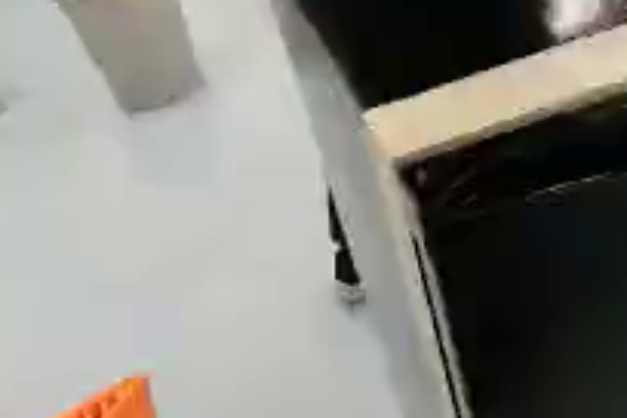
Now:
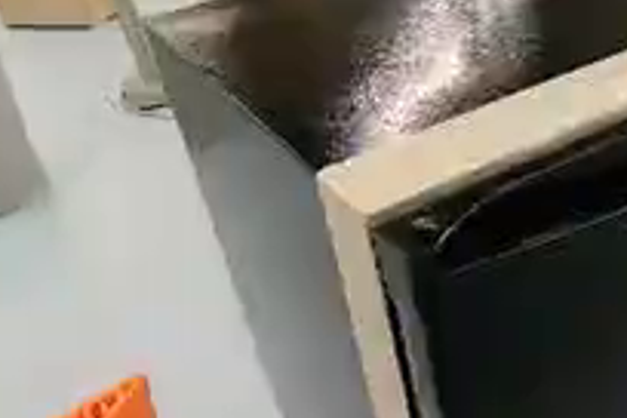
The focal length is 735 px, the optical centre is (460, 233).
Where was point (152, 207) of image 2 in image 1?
[290, 108]
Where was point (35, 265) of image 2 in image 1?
[186, 155]
